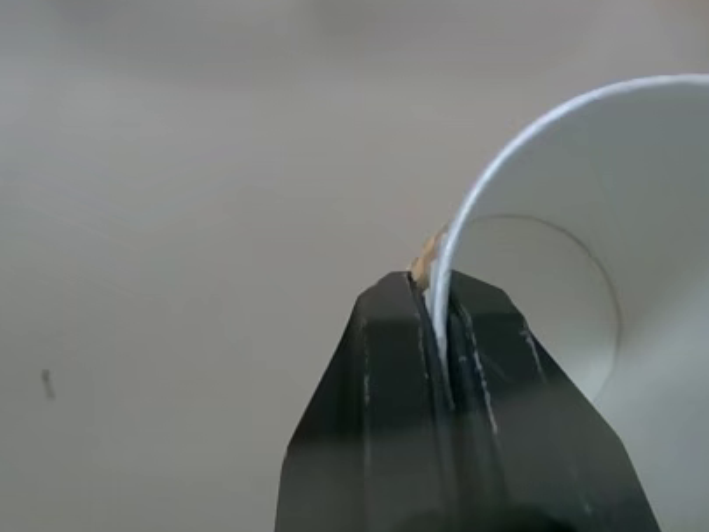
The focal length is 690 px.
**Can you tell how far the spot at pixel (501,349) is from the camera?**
approximately 2.8 inches

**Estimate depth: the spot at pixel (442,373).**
approximately 2.9 inches

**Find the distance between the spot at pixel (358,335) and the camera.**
approximately 2.9 inches

